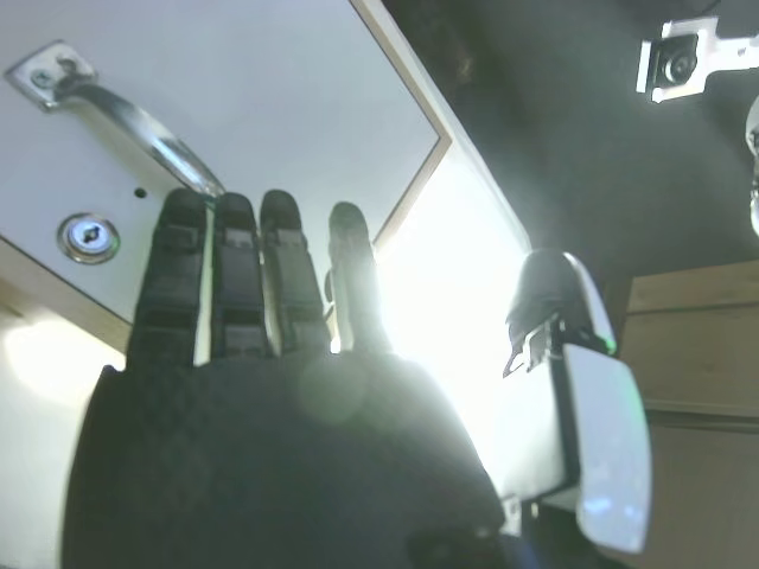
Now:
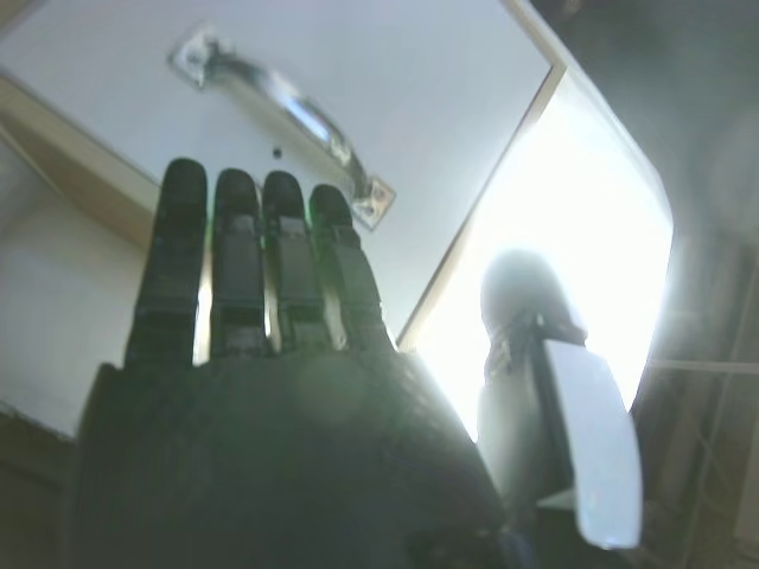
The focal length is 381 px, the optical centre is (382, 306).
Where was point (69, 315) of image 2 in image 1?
out of view
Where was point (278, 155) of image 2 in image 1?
[141, 196]
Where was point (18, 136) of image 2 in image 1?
out of view
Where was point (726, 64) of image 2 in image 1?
[582, 150]
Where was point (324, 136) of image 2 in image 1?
[198, 180]
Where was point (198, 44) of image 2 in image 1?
[49, 61]
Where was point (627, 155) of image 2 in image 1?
[503, 217]
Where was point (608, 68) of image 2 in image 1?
[491, 138]
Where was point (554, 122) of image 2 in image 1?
[442, 181]
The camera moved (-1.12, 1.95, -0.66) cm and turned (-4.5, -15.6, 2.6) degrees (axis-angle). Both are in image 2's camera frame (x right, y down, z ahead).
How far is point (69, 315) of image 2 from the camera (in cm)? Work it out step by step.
Match in image 1: out of view, so can't triangulate
Estimated depth: about 31.3 cm
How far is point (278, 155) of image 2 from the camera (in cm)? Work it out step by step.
Match in image 1: (141, 196)
Lens distortion: small
Without the rotation = (141, 196) rotated by (4.5, 15.6, -2.6) degrees = (259, 186)
Parallax in y = 186 - 155 = 31 px
Pixels from centre = 186 - 306 = -120 px
Depth = (focal length * move down - pixels from centre * move ahead) / parallax = (381 * 1.95 - (-120) * (-0.66)) / 31 = (742.95 - 79.2) / 31 = 663.75 / 31 = 21.4 cm
